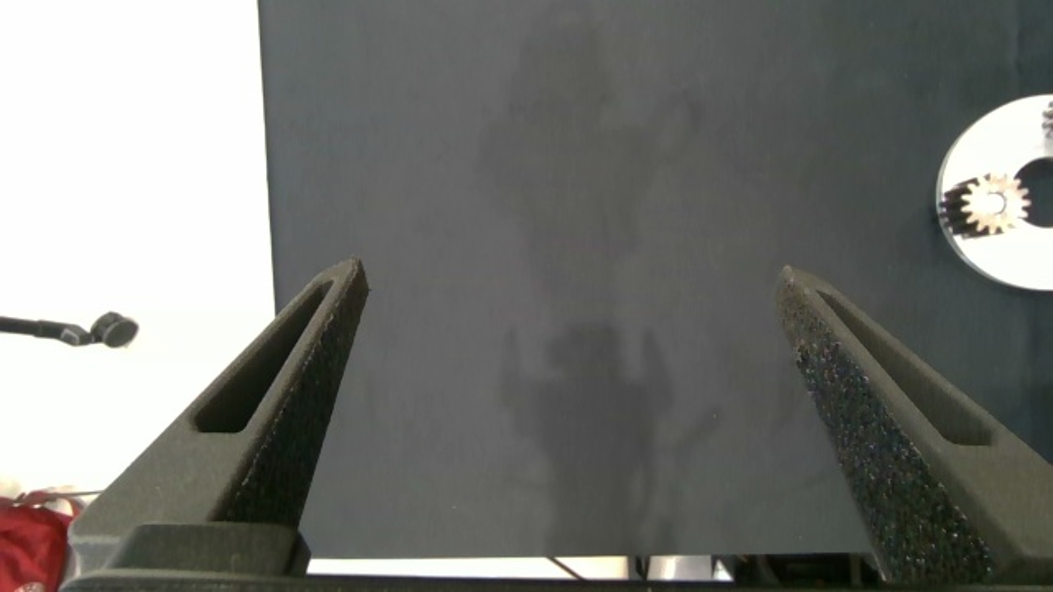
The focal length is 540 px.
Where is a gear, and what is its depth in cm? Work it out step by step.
Pixel: (996, 204)
Opposite edges: (995, 175), (995, 232)
Size in pixels = 232 - 175 = 57 px
True size: about 4.0 cm
Depth = focal length * true size / size in pixels = 540 * 4.0 / 57 = 37.9 cm
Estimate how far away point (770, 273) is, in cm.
41.6
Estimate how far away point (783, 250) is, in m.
0.41
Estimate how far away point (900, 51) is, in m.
0.41
